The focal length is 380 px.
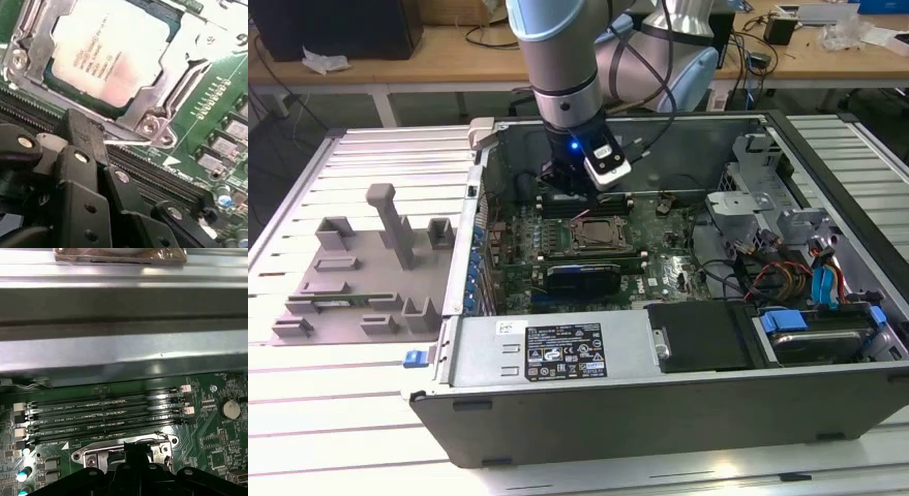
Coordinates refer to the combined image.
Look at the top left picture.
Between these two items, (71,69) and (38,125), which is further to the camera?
(38,125)

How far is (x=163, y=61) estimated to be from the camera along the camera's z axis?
0.168 metres

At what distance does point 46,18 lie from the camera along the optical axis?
0.532 feet

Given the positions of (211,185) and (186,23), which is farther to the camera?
(211,185)

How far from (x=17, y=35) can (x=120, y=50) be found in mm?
47

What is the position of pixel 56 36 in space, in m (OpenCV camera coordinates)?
(-0.030, -0.039, 0.166)

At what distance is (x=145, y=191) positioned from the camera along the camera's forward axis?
20.6 centimetres

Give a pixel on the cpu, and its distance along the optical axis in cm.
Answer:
[115, 44], 16.5 cm

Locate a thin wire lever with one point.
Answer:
(134, 142)

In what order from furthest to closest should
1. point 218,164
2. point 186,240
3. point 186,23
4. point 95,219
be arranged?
point 218,164, point 186,23, point 186,240, point 95,219

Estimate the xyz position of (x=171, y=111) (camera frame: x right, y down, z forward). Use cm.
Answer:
(2.1, -0.5, 18.2)

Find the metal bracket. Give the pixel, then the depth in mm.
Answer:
(26, 17), 162 mm

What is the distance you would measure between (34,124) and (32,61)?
36 mm

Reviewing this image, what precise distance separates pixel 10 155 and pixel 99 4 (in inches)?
3.28

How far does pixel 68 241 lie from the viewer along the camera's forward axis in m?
0.076

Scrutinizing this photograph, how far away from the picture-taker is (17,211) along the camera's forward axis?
0.353ft

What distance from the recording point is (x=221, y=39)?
16.7 centimetres

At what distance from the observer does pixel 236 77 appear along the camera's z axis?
0.177 meters

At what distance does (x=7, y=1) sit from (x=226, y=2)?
9.2cm

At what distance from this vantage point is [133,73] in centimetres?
17.1
